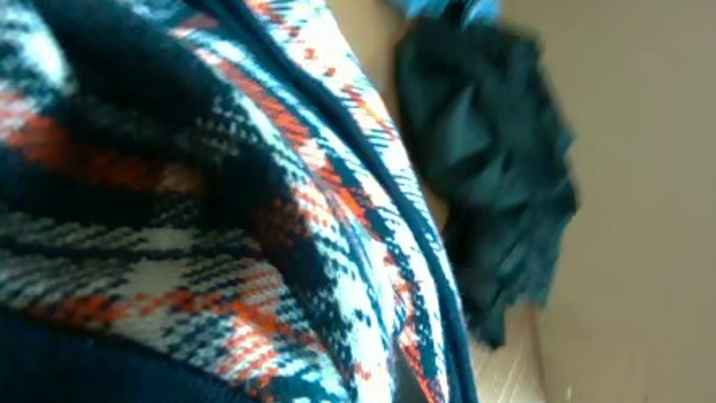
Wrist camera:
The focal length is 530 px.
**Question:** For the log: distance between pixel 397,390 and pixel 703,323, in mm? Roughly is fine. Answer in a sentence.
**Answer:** The actual distance between pixel 397,390 and pixel 703,323 is close to 871 millimetres.

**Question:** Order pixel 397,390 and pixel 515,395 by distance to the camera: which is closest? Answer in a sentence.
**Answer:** Of pixel 397,390 and pixel 515,395, the camera is closer to pixel 397,390.

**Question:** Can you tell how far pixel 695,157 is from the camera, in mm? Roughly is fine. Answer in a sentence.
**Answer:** From the lens, pixel 695,157 is about 709 millimetres away.

